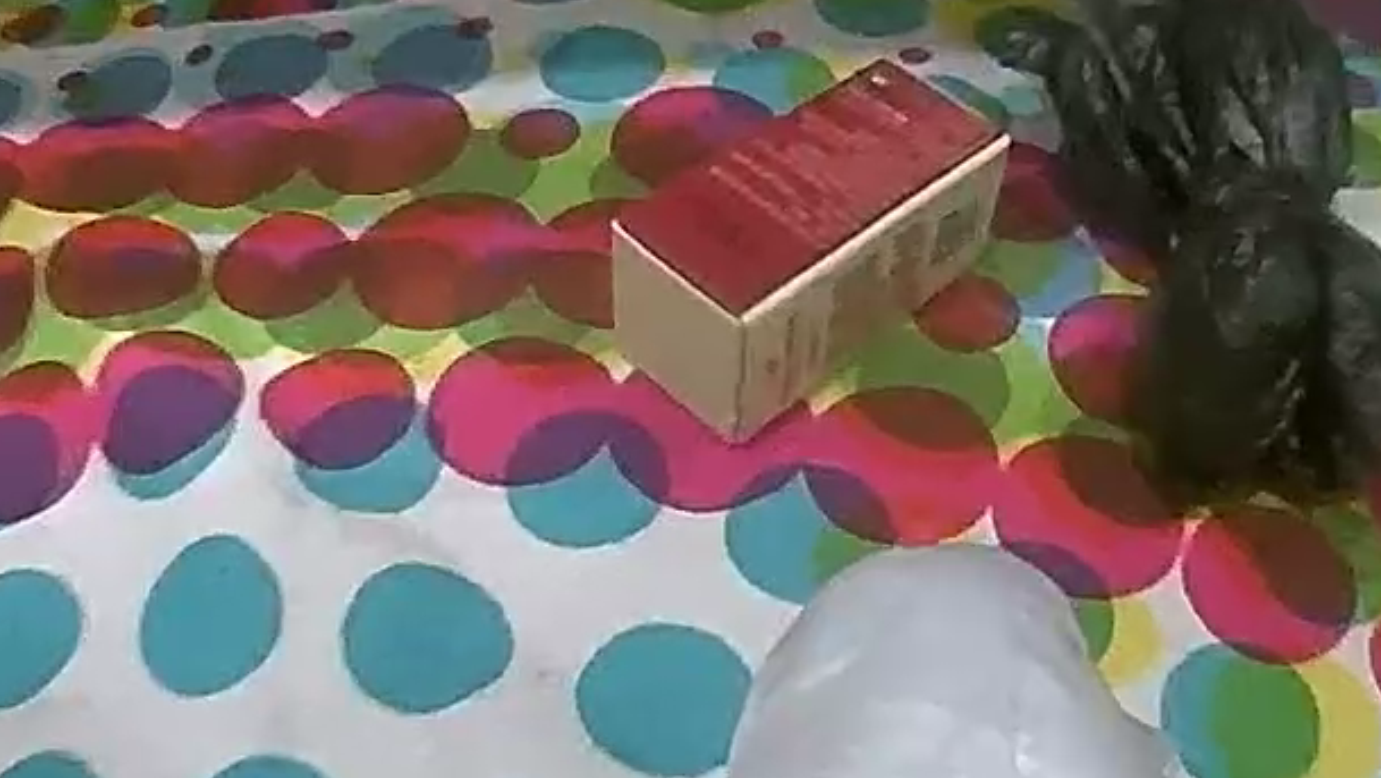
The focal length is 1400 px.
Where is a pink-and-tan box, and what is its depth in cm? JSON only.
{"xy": [806, 241], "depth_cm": 20.1}
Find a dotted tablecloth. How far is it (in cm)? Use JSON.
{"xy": [105, 726], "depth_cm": 18.1}
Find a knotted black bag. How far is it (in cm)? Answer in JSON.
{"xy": [1227, 230], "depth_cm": 20.2}
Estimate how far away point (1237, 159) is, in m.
0.224
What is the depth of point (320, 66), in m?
0.263
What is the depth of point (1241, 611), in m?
0.206
